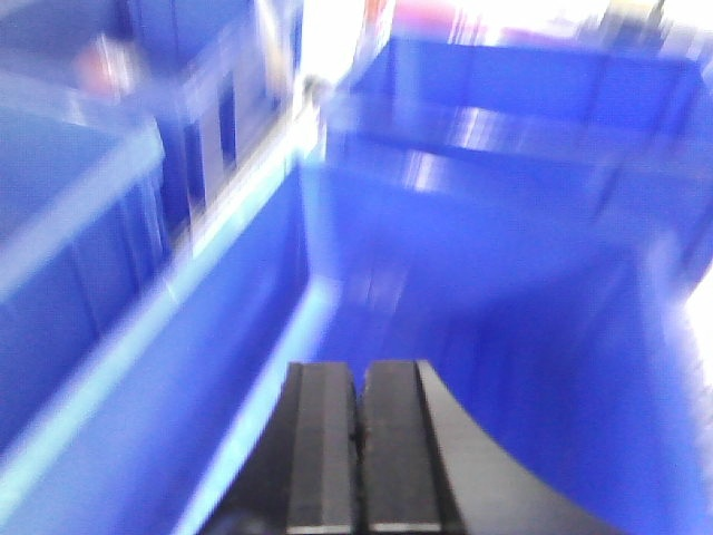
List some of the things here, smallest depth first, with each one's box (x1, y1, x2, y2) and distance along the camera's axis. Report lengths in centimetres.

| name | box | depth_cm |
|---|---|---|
| blue plastic bin | [0, 75, 168, 451] | 44.2 |
| blue plastic bin | [0, 168, 713, 535] | 58.3 |
| blue plastic bin | [0, 0, 280, 234] | 63.3 |

